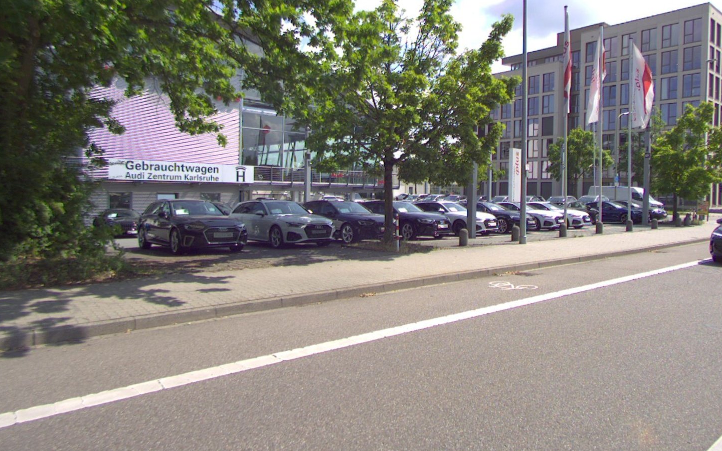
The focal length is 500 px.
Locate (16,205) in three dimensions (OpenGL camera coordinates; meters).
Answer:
(-5.53, 0.32, -7.97)

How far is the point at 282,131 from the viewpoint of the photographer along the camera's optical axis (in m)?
32.1

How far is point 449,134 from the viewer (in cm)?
1397

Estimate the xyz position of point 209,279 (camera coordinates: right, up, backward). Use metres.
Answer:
(-2.46, -0.85, -8.17)

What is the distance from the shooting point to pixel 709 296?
784 cm

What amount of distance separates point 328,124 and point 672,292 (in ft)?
27.8

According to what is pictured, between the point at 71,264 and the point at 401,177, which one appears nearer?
the point at 71,264

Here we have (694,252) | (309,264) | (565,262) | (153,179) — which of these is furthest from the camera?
(153,179)

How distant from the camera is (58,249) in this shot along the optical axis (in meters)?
8.43

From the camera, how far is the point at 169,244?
12.9m

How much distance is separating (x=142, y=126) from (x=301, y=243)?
15821mm

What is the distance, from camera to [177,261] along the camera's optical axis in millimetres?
10420

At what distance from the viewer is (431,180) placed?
1506cm

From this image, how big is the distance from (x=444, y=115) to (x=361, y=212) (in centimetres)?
433

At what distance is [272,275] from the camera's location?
28.6ft

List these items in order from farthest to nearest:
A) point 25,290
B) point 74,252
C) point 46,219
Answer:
point 74,252 → point 46,219 → point 25,290

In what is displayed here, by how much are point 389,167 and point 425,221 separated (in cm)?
370

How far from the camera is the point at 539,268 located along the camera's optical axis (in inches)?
443

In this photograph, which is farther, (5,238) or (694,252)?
(694,252)

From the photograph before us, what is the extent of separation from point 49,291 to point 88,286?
501 mm

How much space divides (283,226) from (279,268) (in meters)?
4.50

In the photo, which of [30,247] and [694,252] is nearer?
[30,247]

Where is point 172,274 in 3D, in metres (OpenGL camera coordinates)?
(-3.17, -0.80, -8.45)
